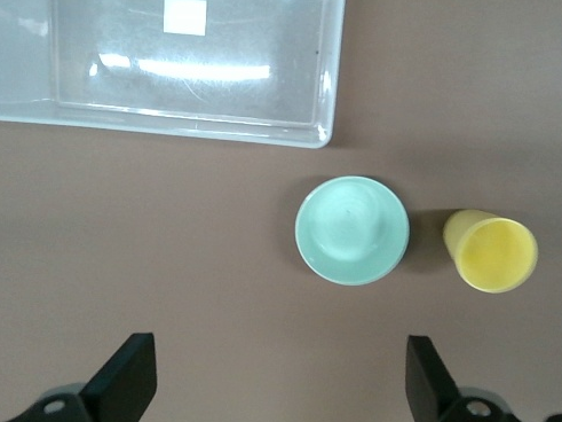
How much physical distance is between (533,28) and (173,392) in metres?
0.602

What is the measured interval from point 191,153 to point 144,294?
0.183 metres

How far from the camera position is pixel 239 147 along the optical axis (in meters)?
0.500

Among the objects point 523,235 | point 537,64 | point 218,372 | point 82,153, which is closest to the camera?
point 523,235

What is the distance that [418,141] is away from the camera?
1.588 feet

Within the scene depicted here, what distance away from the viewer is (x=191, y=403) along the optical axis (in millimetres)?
582

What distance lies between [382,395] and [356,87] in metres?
0.379

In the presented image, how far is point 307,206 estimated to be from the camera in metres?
0.497

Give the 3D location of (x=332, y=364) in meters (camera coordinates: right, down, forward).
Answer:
(0.065, 0.190, 0.555)

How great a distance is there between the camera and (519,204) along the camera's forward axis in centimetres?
49.2

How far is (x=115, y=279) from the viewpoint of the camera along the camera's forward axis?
1.800 feet

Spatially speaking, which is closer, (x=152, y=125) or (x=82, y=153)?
(x=152, y=125)

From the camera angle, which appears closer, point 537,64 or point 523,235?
point 523,235

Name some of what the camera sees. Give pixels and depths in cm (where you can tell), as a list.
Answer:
- box (329, 54)
- bowl (350, 231): 51.2 cm
- cup (490, 250): 47.6 cm

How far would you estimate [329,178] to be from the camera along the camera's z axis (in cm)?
50.2

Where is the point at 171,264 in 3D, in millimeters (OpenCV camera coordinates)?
(-130, 63, 539)

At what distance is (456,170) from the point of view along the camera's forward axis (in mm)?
488

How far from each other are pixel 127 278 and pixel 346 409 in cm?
31.9
